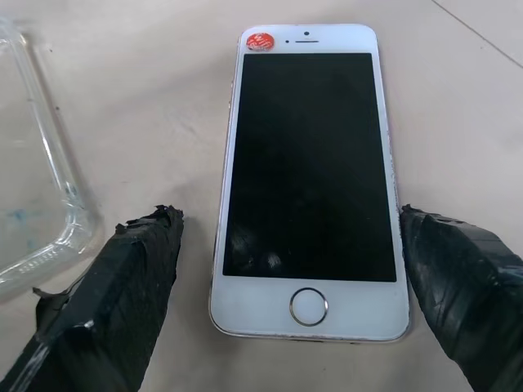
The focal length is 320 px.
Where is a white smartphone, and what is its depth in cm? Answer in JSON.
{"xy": [309, 267], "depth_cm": 9.5}
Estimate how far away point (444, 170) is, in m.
0.111
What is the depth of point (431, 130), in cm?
11.7
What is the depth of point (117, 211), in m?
0.112
